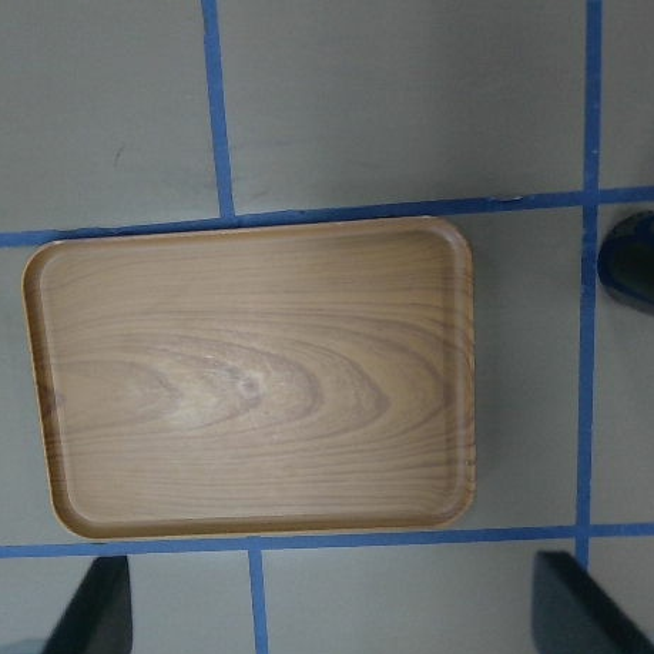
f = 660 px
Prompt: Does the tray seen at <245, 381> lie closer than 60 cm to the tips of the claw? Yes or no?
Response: Yes.

